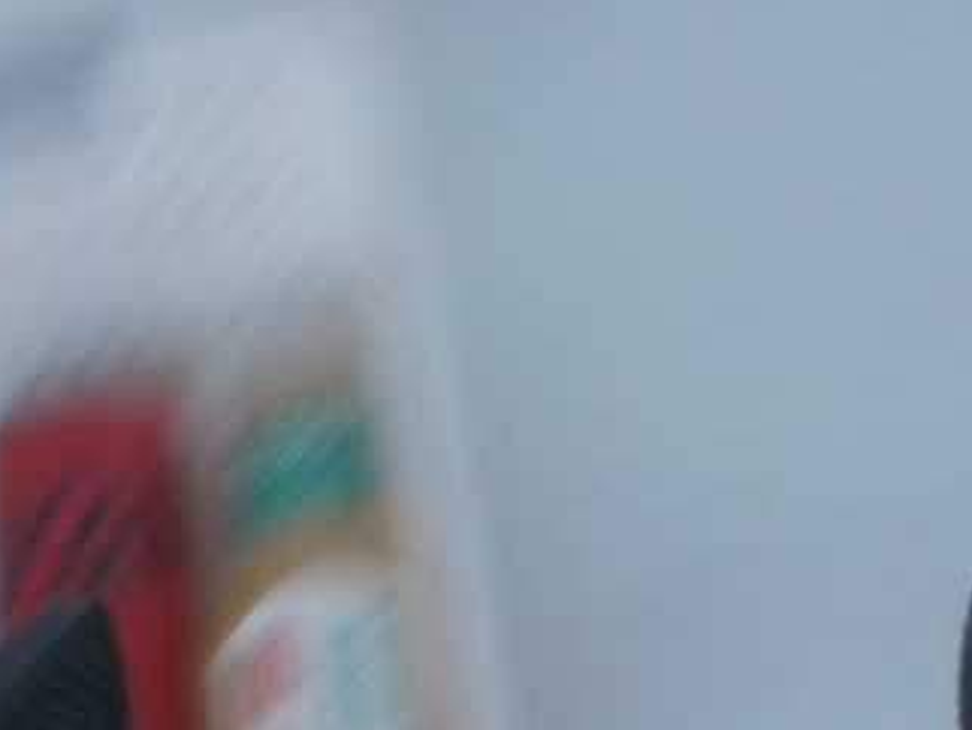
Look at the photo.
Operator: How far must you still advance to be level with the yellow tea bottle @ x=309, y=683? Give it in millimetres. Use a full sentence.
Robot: Depth-wise, along the approach, the yellow tea bottle @ x=309, y=683 lies in front of the fingers by 208 millimetres.
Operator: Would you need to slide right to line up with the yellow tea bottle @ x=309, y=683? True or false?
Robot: False
